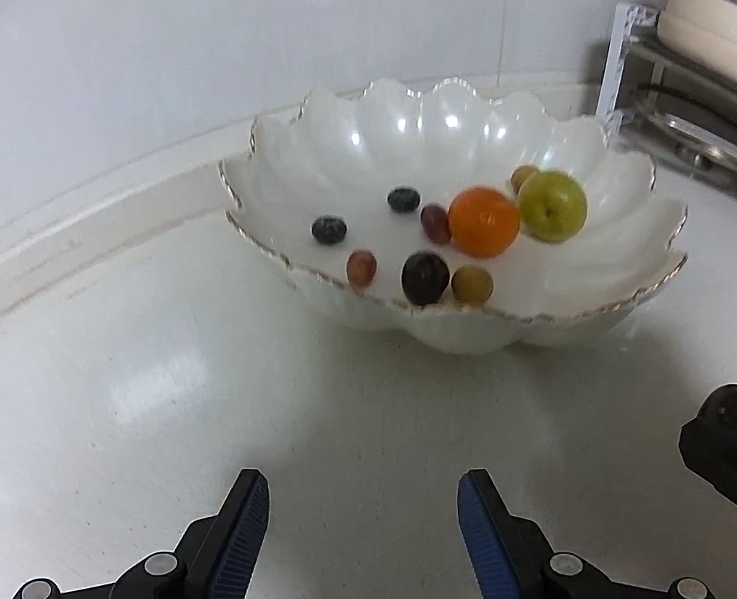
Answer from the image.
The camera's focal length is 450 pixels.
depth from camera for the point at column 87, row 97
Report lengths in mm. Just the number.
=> 249
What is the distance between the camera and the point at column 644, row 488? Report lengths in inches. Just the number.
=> 6.7
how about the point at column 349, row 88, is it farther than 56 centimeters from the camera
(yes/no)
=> No
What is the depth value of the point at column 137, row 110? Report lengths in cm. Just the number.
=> 27.7
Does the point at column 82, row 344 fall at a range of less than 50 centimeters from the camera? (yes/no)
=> Yes
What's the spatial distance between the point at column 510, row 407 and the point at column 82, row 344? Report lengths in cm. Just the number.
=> 26.3
